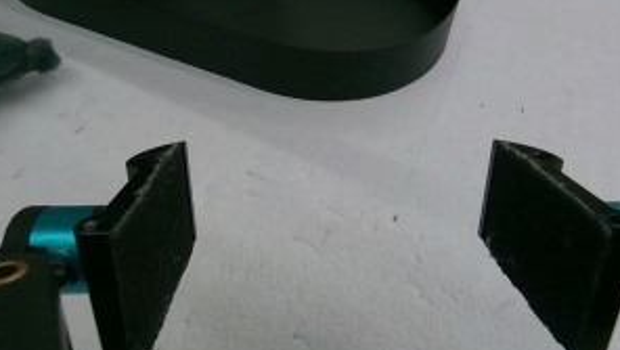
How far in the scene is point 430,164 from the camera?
0.21m

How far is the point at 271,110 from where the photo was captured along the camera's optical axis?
0.741ft

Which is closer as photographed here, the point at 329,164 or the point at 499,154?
the point at 499,154

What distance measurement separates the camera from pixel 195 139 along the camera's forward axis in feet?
0.69

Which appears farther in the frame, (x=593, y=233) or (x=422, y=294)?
(x=422, y=294)

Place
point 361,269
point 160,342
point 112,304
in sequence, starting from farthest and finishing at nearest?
point 361,269
point 160,342
point 112,304

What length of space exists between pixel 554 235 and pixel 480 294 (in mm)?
92

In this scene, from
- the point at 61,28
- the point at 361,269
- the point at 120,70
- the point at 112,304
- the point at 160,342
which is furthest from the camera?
the point at 61,28

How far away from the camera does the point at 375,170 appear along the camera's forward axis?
8.03 inches

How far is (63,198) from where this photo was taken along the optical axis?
0.609 feet

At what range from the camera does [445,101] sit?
236 mm

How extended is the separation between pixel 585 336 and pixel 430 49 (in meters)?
0.18

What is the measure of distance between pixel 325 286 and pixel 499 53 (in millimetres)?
181

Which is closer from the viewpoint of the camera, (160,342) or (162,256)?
(162,256)

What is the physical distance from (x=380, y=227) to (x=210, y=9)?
17.8cm

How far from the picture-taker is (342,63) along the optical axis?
0.702ft

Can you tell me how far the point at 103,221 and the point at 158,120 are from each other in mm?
151

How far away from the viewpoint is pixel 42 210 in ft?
0.28

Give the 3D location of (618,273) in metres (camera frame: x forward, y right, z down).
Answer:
(0.072, 0.049, 0.016)

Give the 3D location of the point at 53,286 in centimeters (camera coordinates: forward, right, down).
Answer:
(6.5, -3.8, 1.6)

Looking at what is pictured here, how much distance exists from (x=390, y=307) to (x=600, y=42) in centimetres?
22.5

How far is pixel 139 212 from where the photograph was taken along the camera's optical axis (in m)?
0.08

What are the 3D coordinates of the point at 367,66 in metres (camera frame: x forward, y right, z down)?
(0.218, 0.027, -0.051)
